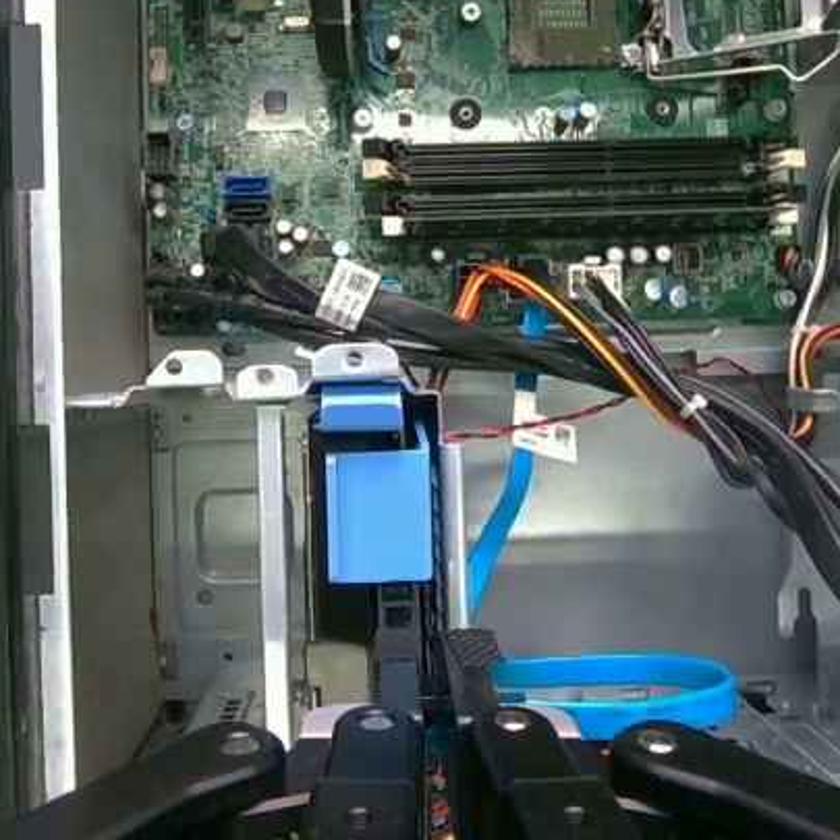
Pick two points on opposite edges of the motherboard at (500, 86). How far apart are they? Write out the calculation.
Physical span ~ 24.4 cm
Endpoints: (146, 86), (789, 86)
Apparent span = 789 - 146 = 643 px
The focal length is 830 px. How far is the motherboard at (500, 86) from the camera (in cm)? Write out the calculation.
Depth = focal length * physical span / apparent span = 830 * 24.4 / 643 = 31.5 cm
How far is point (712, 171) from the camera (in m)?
0.302
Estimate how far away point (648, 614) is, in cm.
32.5
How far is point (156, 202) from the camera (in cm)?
30.3
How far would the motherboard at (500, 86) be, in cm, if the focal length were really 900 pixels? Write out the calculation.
Depth = focal length * physical span / apparent span = 900 * 24.4 / 643 = 34.2 cm
